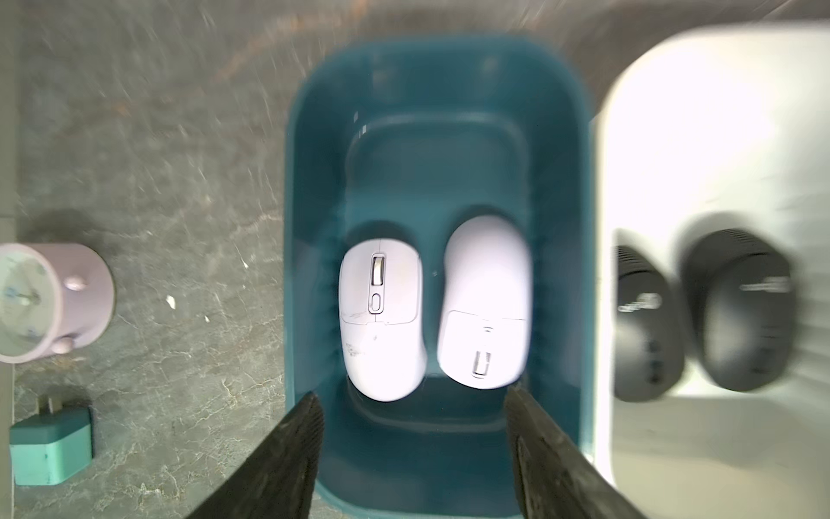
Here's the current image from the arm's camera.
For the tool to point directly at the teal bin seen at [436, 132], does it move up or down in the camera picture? Up
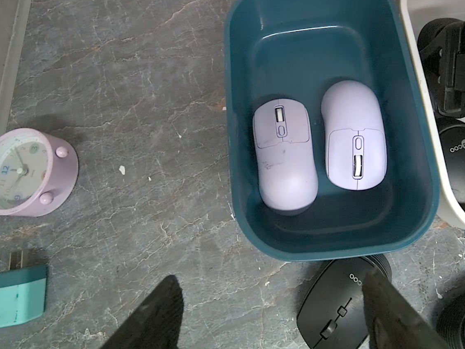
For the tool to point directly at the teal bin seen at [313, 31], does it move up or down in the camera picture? Up
